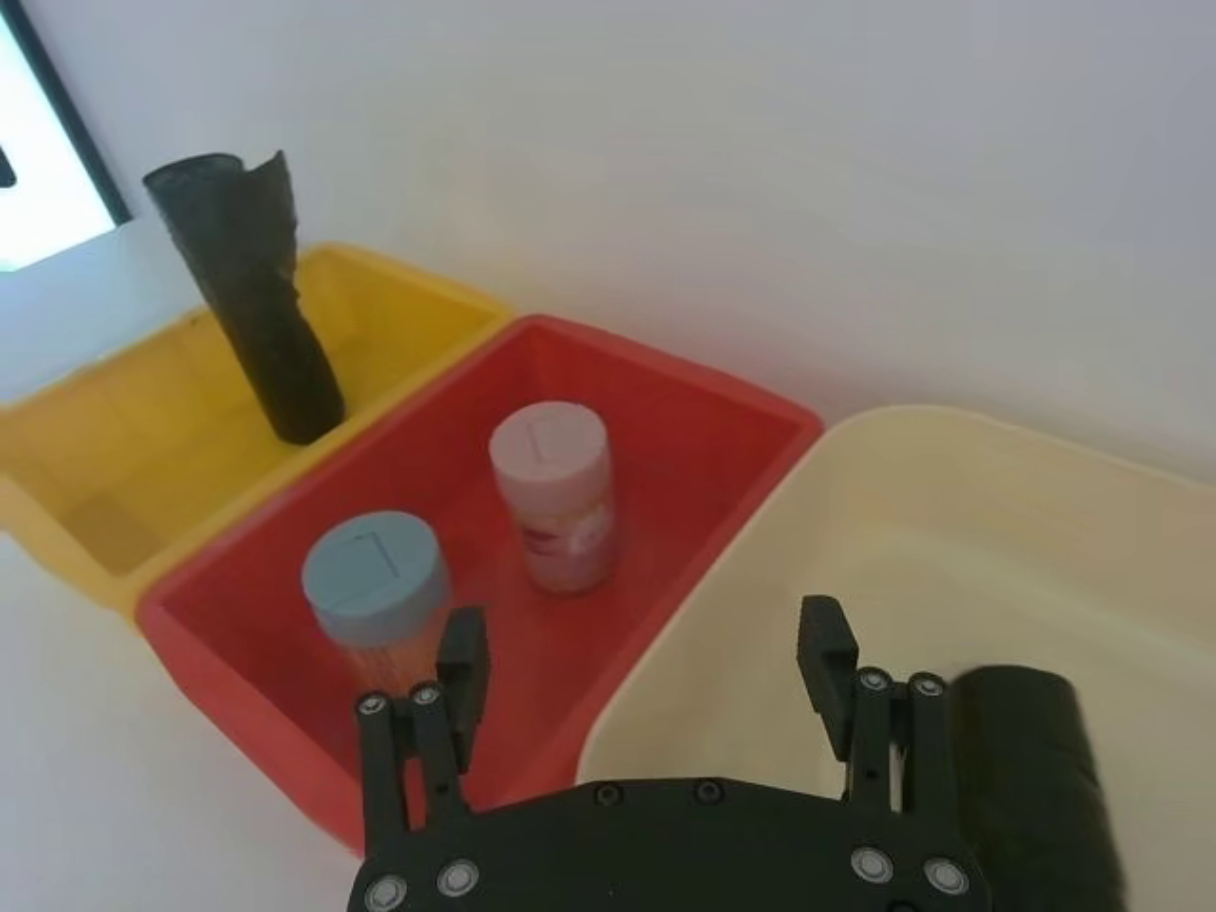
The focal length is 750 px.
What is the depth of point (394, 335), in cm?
49.6
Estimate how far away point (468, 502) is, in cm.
40.9
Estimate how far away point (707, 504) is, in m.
0.395
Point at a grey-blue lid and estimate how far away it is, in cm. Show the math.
Location: (373, 578)
Edge pixels: (313, 610), (439, 547)
Apparent size = √((439 − 313)² + (610 − 547)²) = 141 px
Actual size ≈ 4.8 cm
Depth = focal length × actual size / apparent size = 750 × 4.8 / 141 = 25.5 cm
